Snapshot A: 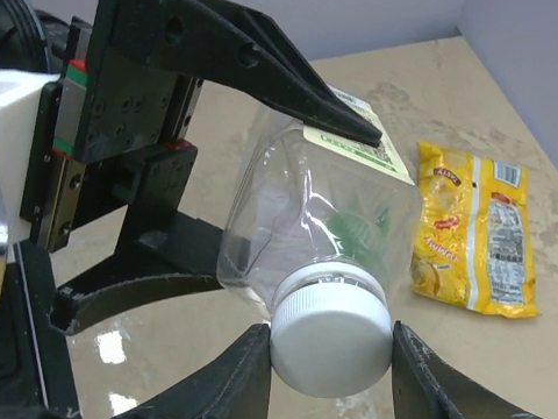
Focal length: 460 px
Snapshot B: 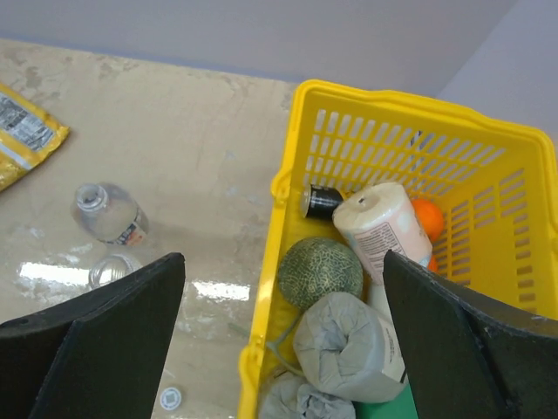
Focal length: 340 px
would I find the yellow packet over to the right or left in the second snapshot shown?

left

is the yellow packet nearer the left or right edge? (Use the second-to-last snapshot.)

right

